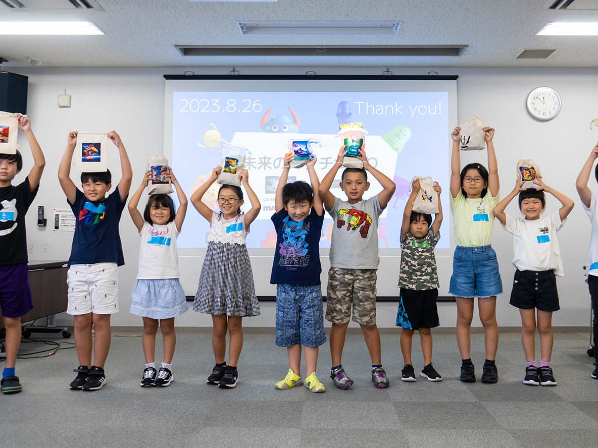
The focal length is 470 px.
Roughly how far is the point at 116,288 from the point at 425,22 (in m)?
3.42

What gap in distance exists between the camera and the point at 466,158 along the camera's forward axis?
199 inches

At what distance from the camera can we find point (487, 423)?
7.64 feet

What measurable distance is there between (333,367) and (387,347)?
136 centimetres

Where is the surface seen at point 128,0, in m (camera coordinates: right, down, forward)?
(-1.40, -1.84, 3.89)

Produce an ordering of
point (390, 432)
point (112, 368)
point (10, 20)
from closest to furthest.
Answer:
point (390, 432) < point (112, 368) < point (10, 20)

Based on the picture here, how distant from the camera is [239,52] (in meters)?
4.95

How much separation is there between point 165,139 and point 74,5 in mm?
1526

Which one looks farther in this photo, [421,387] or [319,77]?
[319,77]

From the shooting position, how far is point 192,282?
506 cm

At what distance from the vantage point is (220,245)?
9.95 ft

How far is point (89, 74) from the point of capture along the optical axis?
17.5 ft

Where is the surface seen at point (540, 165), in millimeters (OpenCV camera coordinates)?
(2677, -647, 5130)

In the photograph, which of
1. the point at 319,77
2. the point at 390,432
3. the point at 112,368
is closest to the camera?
the point at 390,432

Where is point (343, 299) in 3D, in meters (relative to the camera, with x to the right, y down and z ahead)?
(0.28, 0.47, 2.92)

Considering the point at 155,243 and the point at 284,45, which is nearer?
the point at 155,243

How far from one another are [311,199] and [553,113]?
12.0ft

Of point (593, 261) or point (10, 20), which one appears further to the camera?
point (10, 20)

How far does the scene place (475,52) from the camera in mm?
4795

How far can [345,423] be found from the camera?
2.34m

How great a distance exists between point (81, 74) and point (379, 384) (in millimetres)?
4681

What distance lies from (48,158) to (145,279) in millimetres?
3046

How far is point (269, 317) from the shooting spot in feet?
16.5
